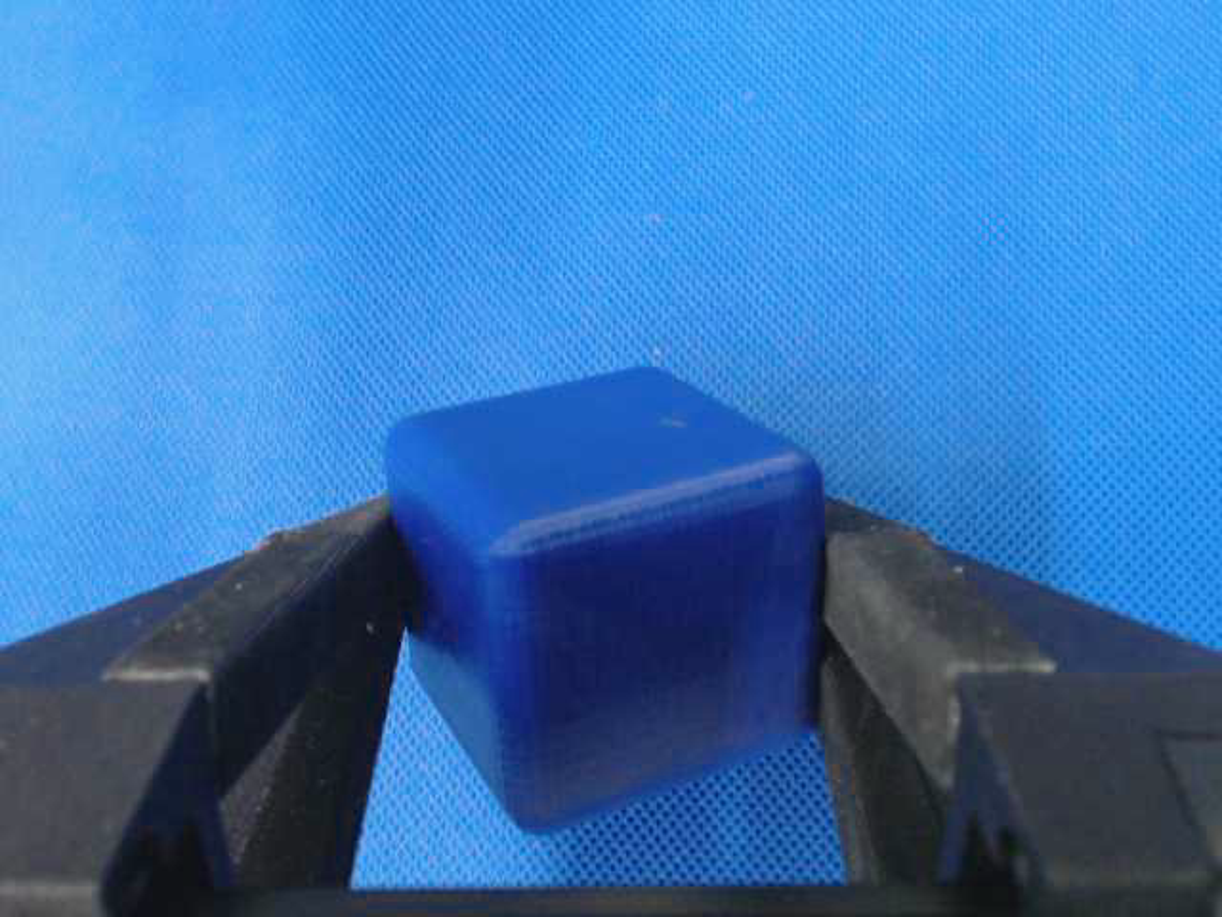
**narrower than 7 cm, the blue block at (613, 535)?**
Yes.

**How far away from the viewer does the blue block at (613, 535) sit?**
11.3 cm.

